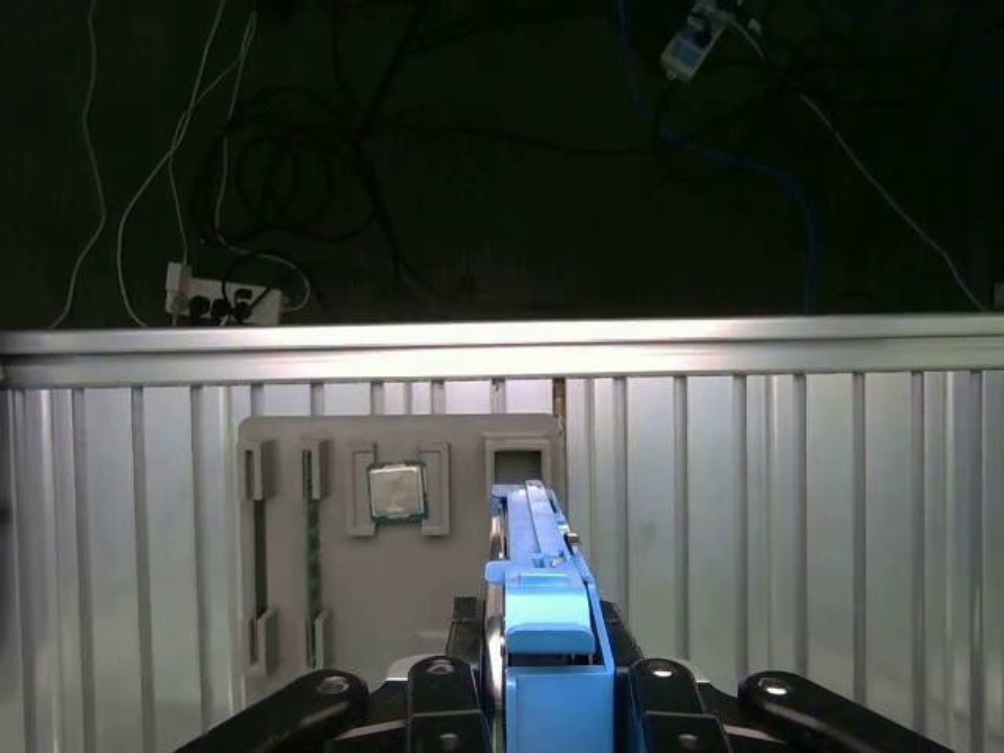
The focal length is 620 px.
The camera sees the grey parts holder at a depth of 39 centimeters.
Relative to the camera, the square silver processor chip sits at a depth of 39 centimeters.
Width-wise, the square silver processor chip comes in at 4 centimeters.
